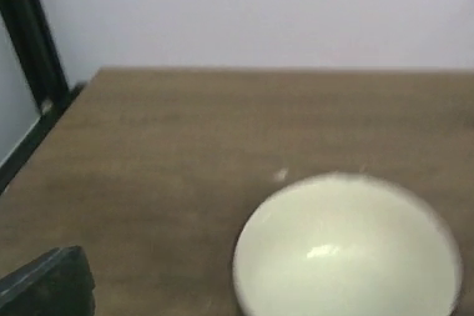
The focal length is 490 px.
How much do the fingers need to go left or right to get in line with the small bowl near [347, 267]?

24 mm right

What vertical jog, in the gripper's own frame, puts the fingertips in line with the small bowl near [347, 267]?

140 mm down

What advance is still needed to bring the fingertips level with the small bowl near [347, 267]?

146 mm

